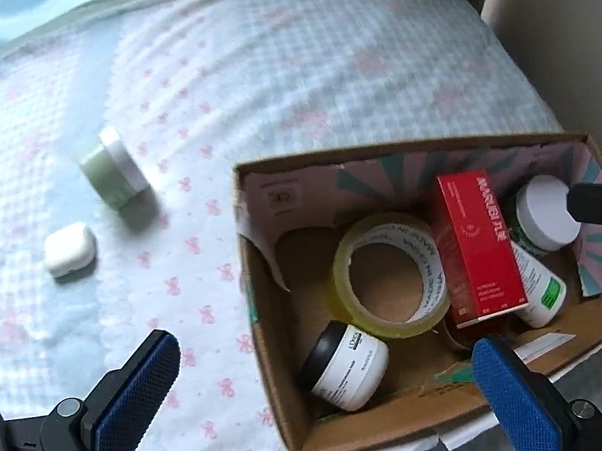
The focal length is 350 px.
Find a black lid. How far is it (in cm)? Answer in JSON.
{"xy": [321, 354], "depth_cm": 21.8}
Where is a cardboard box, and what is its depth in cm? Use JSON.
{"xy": [384, 421], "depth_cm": 18.5}
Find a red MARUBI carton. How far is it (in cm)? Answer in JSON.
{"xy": [477, 252], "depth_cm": 23.0}
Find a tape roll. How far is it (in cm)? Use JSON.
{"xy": [393, 274], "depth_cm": 29.2}
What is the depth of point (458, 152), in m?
0.25
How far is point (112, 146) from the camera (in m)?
0.25
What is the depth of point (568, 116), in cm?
55.5
